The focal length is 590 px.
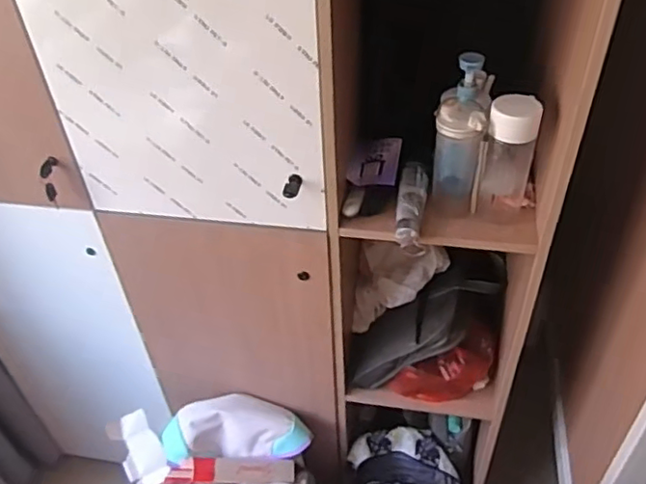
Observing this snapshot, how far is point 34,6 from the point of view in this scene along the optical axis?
82.3 centimetres

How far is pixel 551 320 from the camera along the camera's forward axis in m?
1.539

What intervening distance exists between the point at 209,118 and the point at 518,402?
1267 mm

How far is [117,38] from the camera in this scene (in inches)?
32.87

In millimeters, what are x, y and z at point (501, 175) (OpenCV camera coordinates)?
(288, -106, 944)

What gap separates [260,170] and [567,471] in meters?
0.981

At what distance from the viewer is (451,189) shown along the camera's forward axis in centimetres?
98.4

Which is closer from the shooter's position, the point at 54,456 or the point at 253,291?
the point at 253,291

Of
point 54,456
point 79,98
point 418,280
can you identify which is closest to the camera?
point 79,98

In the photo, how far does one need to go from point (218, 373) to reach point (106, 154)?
573 millimetres

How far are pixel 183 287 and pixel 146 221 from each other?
173 millimetres

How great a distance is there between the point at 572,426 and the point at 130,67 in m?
1.192

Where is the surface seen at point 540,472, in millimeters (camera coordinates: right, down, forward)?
(594, 631, 1603)

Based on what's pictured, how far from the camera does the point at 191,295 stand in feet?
3.933

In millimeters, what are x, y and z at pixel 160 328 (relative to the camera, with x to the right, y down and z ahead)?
(-357, 189, 1287)

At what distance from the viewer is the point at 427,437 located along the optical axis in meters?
1.494

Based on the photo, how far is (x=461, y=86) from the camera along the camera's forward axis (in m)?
0.936

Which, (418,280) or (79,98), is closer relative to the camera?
(79,98)

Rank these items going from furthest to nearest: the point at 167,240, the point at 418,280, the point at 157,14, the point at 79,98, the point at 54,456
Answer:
the point at 54,456
the point at 418,280
the point at 167,240
the point at 79,98
the point at 157,14

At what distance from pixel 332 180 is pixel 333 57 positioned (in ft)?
0.677

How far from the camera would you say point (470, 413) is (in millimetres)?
1310

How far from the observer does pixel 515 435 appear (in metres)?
1.672
